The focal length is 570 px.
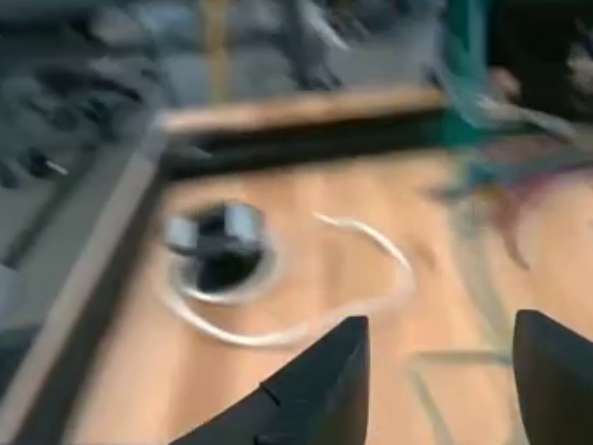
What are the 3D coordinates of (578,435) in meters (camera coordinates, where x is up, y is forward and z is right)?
(-0.030, 0.072, 0.039)

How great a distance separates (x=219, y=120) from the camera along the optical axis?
25.91 inches

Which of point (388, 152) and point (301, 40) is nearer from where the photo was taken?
point (388, 152)

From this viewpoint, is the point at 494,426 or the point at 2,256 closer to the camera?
the point at 494,426

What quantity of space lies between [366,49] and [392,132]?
9.252 ft

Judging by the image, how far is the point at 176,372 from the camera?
13.46 inches

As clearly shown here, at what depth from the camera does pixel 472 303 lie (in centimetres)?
34.2

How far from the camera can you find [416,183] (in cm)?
47.6

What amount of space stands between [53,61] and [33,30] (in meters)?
0.166

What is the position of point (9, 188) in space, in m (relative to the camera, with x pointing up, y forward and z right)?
(0.129, 2.415, -1.099)

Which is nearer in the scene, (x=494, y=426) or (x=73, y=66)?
(x=494, y=426)

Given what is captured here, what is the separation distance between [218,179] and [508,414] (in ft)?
1.146

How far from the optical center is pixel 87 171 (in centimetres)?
245.4

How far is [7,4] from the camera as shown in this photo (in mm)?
2078

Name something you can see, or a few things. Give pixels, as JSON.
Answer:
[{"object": "white cord", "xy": [289, 338]}]

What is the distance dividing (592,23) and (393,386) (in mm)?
362

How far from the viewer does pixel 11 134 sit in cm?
243.8

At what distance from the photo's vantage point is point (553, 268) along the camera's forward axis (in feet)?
1.159
